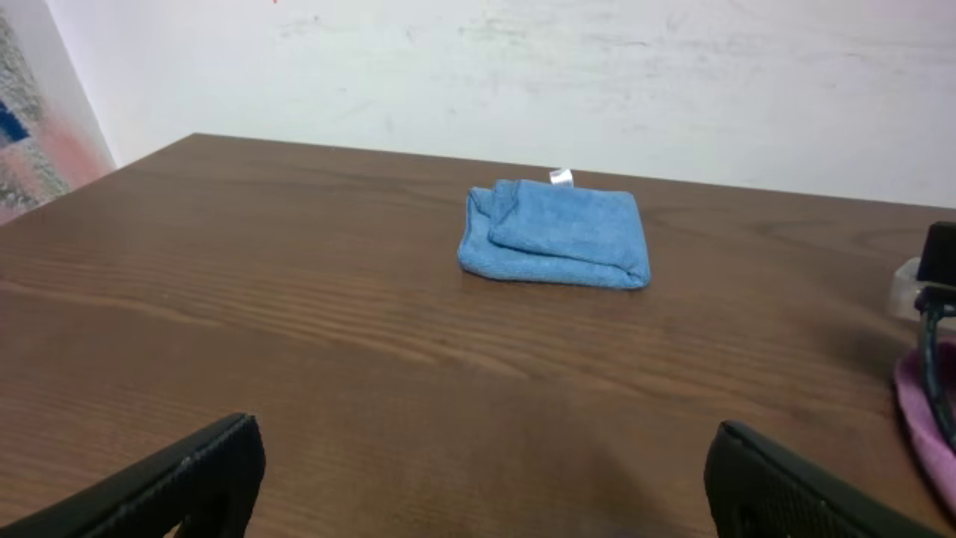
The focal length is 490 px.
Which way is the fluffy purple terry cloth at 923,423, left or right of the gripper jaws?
right

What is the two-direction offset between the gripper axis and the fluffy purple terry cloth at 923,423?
right by 26.0cm, then down by 13.3cm

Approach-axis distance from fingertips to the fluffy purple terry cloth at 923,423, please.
14.4cm

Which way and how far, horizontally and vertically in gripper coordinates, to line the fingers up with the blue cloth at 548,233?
right by 5.7cm, then down by 8.3cm

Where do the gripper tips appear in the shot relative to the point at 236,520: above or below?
above

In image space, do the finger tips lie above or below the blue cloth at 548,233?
below

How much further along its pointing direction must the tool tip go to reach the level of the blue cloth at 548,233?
31.8cm

